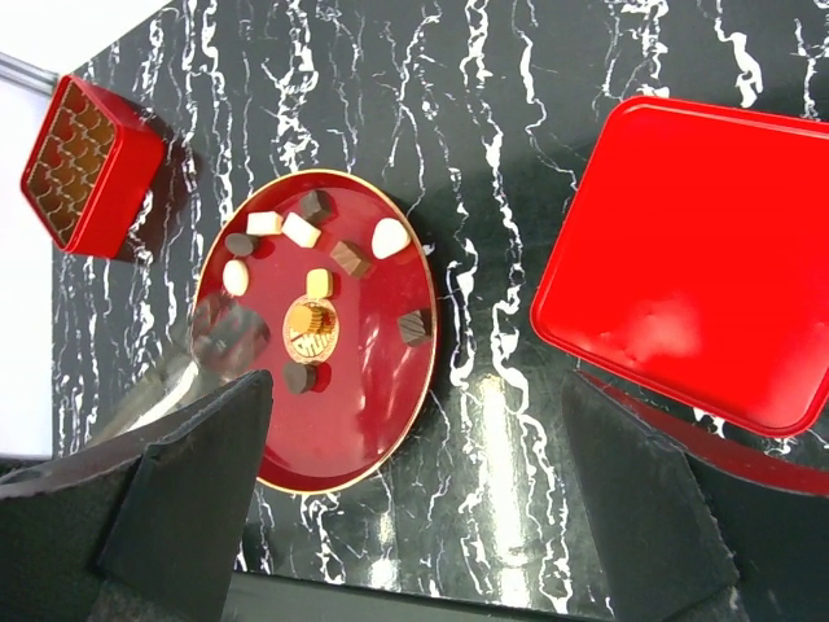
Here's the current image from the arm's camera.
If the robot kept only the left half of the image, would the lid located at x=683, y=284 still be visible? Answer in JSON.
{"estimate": "no"}

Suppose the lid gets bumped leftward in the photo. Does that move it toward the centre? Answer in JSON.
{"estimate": "yes"}

